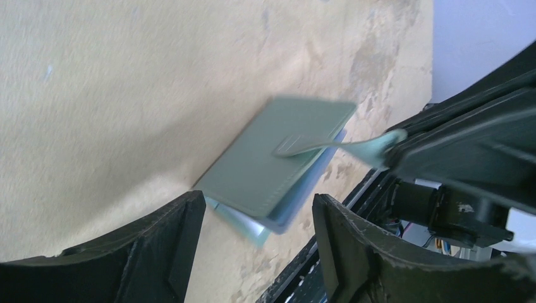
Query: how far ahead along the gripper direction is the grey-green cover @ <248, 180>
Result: 22 millimetres.
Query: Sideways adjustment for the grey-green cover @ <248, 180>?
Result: Left by 7 millimetres.
